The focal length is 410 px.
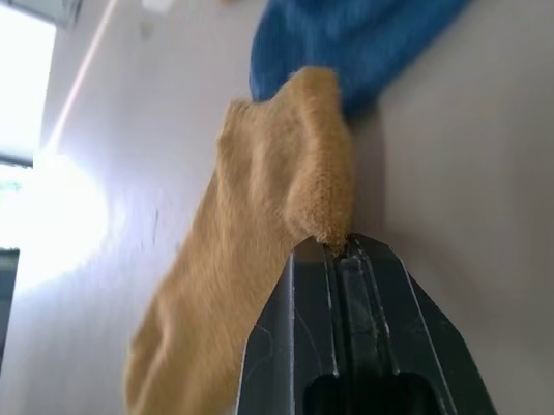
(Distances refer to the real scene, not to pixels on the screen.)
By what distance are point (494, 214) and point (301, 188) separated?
44 millimetres

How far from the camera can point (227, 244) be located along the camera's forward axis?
0.141 m

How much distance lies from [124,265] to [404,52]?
20.6 cm

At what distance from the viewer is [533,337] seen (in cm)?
7.5

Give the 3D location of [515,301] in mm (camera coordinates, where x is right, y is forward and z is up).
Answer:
(47, 78, -19)

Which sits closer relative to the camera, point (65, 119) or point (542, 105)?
point (542, 105)

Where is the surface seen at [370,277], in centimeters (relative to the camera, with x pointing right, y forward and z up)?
(1.7, 7.4, -1.3)

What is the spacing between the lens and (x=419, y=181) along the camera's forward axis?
0.100m

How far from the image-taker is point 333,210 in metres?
0.094

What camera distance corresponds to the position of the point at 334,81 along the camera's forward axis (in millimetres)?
115

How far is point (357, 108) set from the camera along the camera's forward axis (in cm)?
11.6

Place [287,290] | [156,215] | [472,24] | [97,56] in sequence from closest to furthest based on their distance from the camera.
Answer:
[287,290], [472,24], [156,215], [97,56]

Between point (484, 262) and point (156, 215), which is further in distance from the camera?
point (156, 215)

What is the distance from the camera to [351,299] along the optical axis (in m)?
0.070

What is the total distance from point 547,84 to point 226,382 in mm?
122

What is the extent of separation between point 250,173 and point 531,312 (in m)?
0.088

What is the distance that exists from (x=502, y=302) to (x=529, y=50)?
54 millimetres

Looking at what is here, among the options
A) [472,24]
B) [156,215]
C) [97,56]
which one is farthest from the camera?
[97,56]

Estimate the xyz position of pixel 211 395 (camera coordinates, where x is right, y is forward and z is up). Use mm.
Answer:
(-22, 140, -64)

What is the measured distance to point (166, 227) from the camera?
21.2 cm

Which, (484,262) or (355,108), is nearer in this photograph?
(484,262)

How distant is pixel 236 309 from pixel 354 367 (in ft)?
0.254

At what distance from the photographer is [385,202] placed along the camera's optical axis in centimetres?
10.6
